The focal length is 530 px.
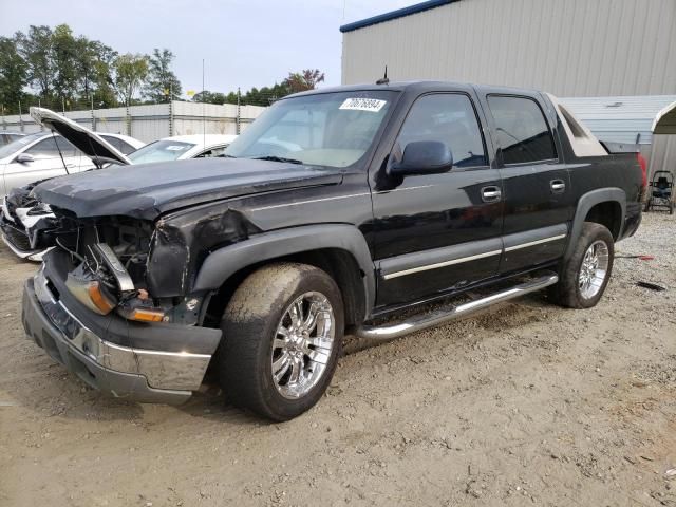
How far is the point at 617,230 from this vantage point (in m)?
5.16

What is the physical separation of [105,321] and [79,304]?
257 mm

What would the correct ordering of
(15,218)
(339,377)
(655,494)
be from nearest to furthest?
(655,494) < (339,377) < (15,218)

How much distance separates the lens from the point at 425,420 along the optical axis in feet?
9.66

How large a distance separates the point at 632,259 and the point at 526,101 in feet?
13.0

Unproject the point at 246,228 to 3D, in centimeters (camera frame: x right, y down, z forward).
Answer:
(-43, -12, 250)

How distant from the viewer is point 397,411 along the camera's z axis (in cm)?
304

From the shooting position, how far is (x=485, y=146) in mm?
3705

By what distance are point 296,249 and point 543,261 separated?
2533 mm

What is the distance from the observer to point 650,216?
1162cm

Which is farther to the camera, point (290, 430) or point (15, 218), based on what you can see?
point (15, 218)

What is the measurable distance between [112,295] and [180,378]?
0.48m

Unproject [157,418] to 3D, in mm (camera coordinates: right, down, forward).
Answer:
(-978, 898, 2885)

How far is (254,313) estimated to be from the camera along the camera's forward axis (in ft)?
8.30

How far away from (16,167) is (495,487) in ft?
26.7

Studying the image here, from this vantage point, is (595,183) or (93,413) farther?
(595,183)

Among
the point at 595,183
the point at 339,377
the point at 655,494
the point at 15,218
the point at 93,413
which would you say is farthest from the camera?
the point at 15,218

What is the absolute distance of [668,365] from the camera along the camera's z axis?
3.76m

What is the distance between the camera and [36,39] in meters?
64.2

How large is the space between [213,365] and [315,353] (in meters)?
0.56

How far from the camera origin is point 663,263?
6887mm

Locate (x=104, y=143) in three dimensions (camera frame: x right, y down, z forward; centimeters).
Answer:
(-192, -90, 435)

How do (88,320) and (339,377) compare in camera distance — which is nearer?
(88,320)
